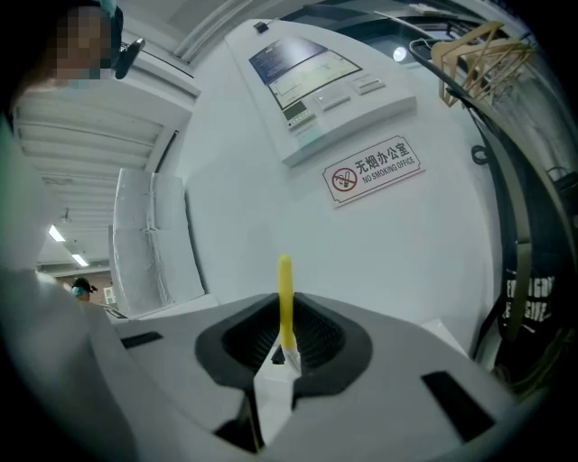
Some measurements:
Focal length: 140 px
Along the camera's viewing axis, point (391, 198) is 27.5cm out.
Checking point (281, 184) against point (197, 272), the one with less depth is point (281, 184).
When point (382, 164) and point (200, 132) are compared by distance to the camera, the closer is point (382, 164).
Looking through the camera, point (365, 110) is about 25.0cm away.
